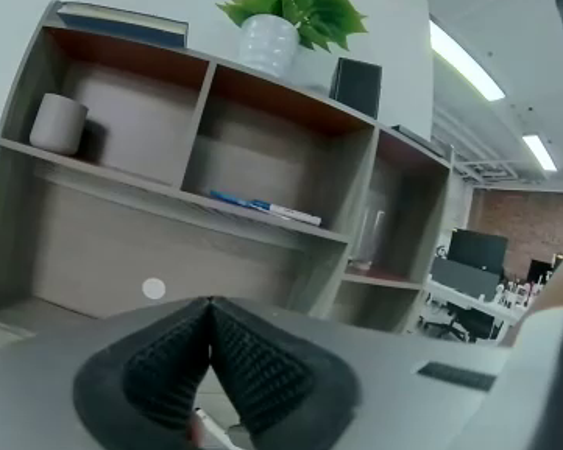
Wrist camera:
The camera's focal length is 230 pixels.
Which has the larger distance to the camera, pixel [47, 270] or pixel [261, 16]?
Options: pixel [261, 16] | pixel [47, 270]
pixel [47, 270]
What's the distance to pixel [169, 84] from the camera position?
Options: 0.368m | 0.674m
0.368m
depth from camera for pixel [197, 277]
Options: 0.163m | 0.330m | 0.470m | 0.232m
0.470m
